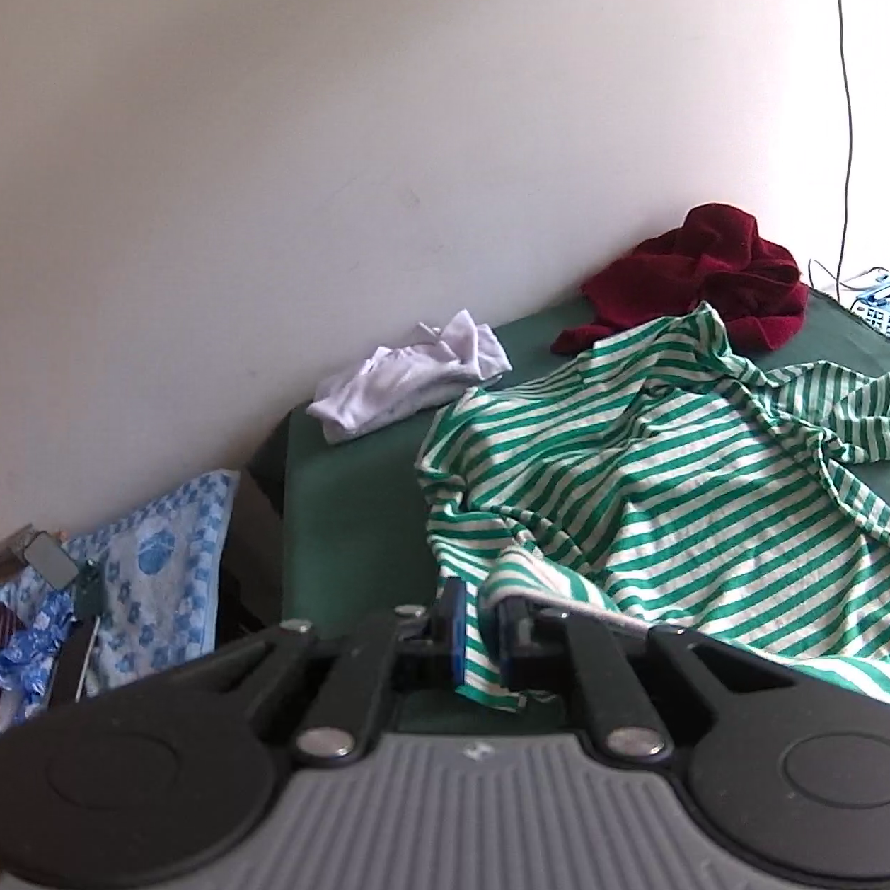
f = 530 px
(1) What's the distance from my viewpoint to the dark red garment near (715, 259)? Give it in centimeters.
Solution: 62.3 cm
(2) Report the longest visible dimension of the white garment near (460, 355). Give it in centimeters.
Solution: 24.9 cm
(3) Which of the green-and-white striped garment near (656, 480) and the white garment near (460, 355) is the camera farther from?
Solution: the white garment
